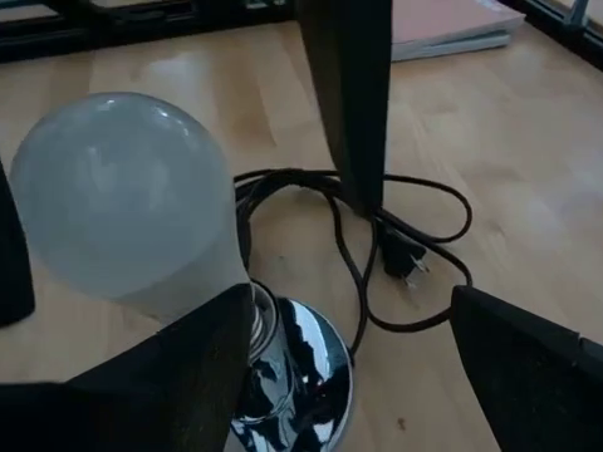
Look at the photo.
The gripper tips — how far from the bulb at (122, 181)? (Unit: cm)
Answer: Approximately 6 cm.
